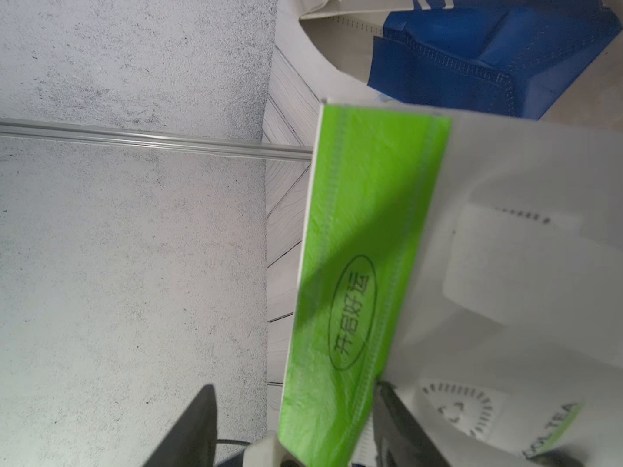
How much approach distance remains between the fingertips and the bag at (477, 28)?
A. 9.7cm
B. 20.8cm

B.

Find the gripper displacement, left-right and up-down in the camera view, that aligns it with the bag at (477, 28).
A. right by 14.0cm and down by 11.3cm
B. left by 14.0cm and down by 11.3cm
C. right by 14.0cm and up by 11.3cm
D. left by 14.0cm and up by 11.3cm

C.

